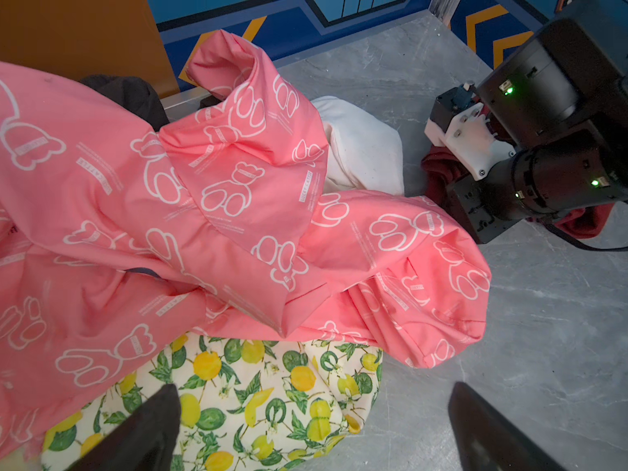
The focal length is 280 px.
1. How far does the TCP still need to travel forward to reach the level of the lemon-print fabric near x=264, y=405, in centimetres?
9
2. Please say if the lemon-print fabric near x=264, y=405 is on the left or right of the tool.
left
